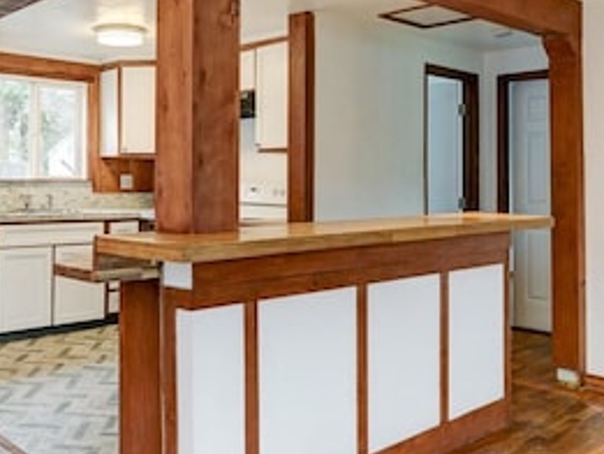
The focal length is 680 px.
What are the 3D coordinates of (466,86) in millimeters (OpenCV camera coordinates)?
(1301, -1162, 5738)

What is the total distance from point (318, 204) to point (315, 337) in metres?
2.14

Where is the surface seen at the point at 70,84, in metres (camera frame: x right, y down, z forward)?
(-2.07, -1.27, 5.75)

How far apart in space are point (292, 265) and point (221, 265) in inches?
12.6

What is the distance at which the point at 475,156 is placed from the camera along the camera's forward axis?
574cm

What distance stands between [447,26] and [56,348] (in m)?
3.56

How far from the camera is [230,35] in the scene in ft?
6.97

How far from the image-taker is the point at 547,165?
5540 millimetres

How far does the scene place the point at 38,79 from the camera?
5.53m

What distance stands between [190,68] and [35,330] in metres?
3.64

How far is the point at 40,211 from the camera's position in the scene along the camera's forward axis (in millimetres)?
5493

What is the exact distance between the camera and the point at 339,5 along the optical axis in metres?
4.28

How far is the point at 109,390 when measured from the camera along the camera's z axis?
3.80 metres

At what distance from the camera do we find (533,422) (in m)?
3.65

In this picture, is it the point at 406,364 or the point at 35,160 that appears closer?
the point at 406,364

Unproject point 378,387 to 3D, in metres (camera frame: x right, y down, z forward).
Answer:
(0.27, 0.60, 2.75)

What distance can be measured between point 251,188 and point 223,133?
10.3 feet

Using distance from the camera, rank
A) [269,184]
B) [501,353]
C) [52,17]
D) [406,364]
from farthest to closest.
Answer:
[269,184]
[52,17]
[501,353]
[406,364]

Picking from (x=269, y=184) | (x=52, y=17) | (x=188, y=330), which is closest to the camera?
(x=188, y=330)

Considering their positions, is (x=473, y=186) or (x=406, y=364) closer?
(x=406, y=364)

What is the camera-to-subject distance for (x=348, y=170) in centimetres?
474

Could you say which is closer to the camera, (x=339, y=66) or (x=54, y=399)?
(x=54, y=399)

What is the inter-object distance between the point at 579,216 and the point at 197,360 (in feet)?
9.70
